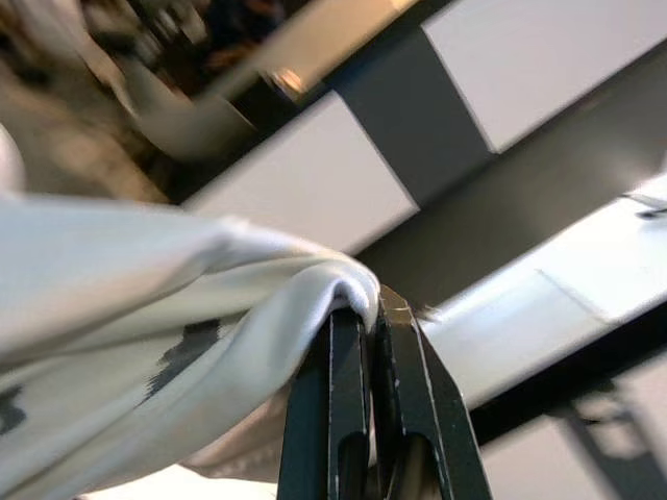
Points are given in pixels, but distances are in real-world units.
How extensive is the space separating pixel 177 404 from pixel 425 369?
5.0cm

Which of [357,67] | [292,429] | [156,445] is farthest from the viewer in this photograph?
[357,67]

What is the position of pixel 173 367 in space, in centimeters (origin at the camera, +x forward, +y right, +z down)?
(9.9, -3.8, 2.7)

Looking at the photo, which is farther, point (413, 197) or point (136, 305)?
point (413, 197)

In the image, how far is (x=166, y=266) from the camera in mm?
103

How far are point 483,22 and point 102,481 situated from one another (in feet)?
3.424

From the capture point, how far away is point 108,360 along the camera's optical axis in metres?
0.105

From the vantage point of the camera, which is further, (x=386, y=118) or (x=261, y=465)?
(x=386, y=118)

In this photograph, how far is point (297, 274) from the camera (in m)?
0.094

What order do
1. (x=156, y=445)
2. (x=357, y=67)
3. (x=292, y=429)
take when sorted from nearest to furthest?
1. (x=292, y=429)
2. (x=156, y=445)
3. (x=357, y=67)

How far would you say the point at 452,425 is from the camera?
0.224 ft

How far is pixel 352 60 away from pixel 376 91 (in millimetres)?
84

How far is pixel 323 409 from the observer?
69 millimetres

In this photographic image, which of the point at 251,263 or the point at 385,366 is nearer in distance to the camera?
the point at 385,366

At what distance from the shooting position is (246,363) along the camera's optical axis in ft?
0.272

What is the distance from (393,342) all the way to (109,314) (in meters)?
0.070

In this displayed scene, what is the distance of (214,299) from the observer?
0.340 feet

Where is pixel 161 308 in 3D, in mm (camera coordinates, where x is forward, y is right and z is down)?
(105, -43, 14)

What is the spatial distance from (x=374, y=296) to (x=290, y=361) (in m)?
0.022

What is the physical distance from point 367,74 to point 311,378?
0.940 m

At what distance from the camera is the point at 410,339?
8.1 cm

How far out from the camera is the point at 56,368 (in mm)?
107

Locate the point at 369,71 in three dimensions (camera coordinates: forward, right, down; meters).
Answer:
(0.917, 0.074, -0.391)
